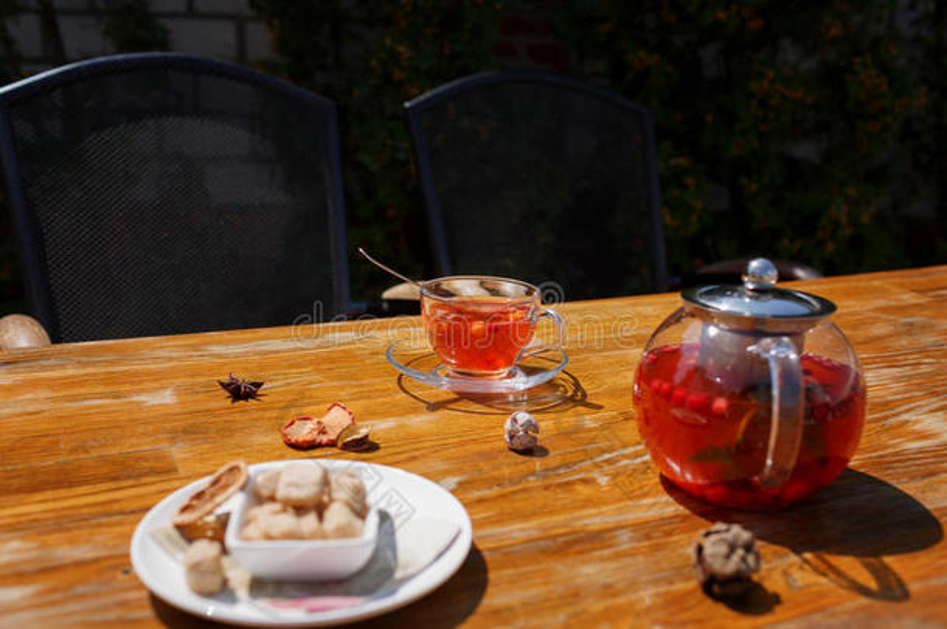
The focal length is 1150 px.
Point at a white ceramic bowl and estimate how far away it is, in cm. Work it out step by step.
Pixel: (298, 549)
Endpoints: (227, 531), (370, 556)
Apparent size = √((370 − 227)² + (556 − 531)²) = 145 px
True size ≈ 7.2 cm
Distance from the camera = focal length × true size / apparent size = 1150 × 7.2 / 145 = 57.1 cm
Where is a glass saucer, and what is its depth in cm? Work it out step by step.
Pixel: (468, 384)
Endpoints: (388, 361), (561, 370)
Apparent size = √((561 − 388)² + (370 − 361)²) = 173 px
True size ≈ 14.0 cm
Distance from the camera = focal length × true size / apparent size = 1150 × 14.0 / 173 = 93.1 cm
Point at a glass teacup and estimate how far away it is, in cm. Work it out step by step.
Pixel: (483, 323)
Endpoints: (421, 314), (564, 334)
Apparent size = √((564 − 421)² + (334 − 314)²) = 144 px
True size ≈ 11.1 cm
Distance from the camera = focal length × true size / apparent size = 1150 × 11.1 / 144 = 88.6 cm
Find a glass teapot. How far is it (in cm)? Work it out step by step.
Pixel: (750, 392)
Endpoints: (747, 267), (759, 507)
Apparent size = √((759 − 747)² + (507 − 267)²) = 240 px
True size ≈ 13.8 cm
Distance from the camera = focal length × true size / apparent size = 1150 × 13.8 / 240 = 66.1 cm
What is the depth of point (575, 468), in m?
0.746
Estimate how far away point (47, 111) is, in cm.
123.7
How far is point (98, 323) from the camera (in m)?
1.276
